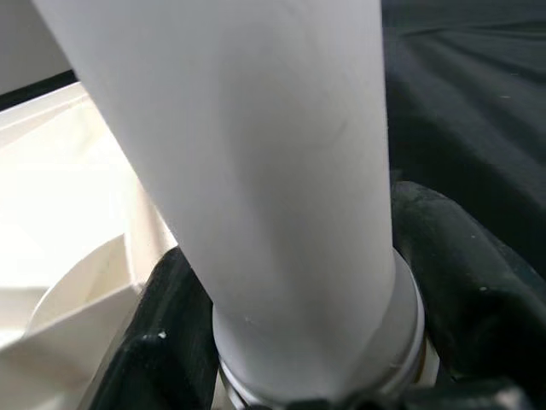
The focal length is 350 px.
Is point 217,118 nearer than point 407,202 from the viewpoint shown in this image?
Yes

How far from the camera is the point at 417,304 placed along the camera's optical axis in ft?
0.20

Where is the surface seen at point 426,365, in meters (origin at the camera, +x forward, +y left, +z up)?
(0.064, -0.028, -0.030)

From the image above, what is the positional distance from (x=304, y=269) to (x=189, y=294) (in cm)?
2.6

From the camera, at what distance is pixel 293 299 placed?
5.3cm

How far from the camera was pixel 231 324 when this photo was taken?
6.1 centimetres

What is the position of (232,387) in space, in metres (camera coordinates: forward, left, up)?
(0.069, 0.008, -0.037)

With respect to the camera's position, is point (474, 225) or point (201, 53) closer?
point (201, 53)

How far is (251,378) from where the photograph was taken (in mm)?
65

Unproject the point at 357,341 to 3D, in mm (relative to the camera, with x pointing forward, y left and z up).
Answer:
(58, -14, -24)

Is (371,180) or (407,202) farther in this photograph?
(407,202)

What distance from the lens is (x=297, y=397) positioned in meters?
0.06

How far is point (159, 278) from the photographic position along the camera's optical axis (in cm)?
6.7

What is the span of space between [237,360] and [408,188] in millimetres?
52

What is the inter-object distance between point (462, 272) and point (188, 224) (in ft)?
0.15

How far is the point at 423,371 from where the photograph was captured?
6.4cm

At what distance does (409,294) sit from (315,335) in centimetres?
1.9

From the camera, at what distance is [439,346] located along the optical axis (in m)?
0.06

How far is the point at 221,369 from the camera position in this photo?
0.07 meters
